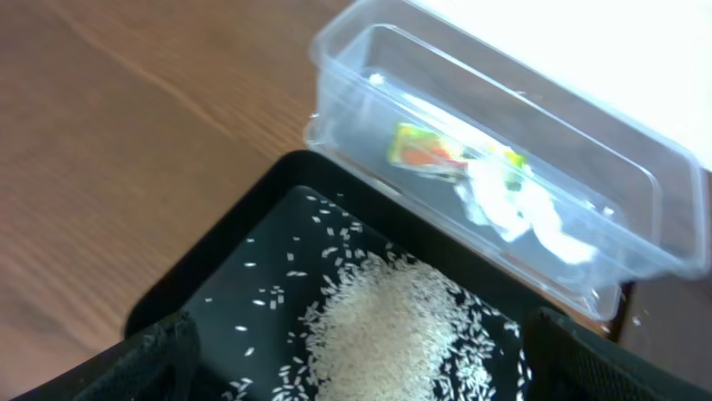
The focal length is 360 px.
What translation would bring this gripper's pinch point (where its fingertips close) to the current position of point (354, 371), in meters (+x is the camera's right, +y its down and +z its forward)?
(-0.002, 0.088, 0.163)

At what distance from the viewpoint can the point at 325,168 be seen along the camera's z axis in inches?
12.15

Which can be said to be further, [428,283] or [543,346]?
[428,283]

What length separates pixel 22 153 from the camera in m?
0.289

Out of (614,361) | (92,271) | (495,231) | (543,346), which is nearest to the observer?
(614,361)

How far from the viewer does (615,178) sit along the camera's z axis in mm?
335

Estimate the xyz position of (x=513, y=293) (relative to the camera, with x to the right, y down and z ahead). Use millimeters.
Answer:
(124, 74, 288)

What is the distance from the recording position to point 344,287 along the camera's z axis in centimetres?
28.9

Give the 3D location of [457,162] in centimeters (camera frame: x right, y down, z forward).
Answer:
(8.0, -3.2, 29.2)

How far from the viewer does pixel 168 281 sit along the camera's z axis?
234 millimetres

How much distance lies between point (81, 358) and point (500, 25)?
0.567 metres

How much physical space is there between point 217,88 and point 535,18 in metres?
0.402

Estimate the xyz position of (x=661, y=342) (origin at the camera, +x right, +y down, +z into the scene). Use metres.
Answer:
(0.276, 0.128, 0.325)

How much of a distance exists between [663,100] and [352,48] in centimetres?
40.8

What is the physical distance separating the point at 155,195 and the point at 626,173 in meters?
0.414

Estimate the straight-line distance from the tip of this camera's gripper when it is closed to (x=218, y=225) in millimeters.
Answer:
185

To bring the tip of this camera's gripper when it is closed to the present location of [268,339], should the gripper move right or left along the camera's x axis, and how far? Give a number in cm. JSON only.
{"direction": "left", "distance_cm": 6.3}

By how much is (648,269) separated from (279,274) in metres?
0.273

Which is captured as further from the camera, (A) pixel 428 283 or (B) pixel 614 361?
(A) pixel 428 283

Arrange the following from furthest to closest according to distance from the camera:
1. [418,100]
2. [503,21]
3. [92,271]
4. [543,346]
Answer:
1. [503,21]
2. [418,100]
3. [92,271]
4. [543,346]

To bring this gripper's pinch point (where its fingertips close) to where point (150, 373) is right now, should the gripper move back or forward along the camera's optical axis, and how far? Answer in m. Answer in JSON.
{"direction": "back", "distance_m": 0.020}

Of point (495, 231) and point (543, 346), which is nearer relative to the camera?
point (543, 346)

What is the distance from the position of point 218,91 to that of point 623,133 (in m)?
0.382

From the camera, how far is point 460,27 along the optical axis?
33.3 centimetres

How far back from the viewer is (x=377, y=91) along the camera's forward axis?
26.7cm

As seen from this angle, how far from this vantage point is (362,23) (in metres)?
0.323

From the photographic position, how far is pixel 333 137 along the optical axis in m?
0.343
